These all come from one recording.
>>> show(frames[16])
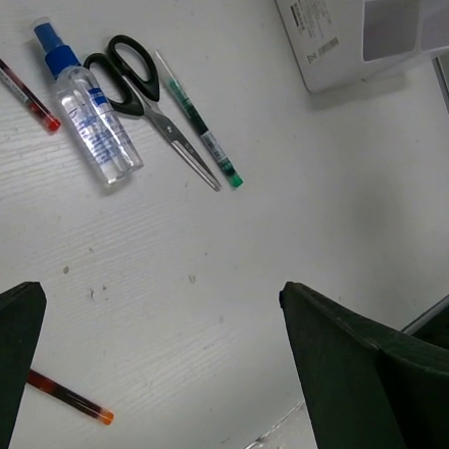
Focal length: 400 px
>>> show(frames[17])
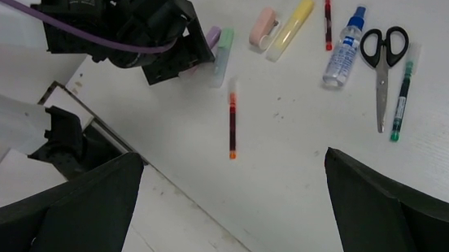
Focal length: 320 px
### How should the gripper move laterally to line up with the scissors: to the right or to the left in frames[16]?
left

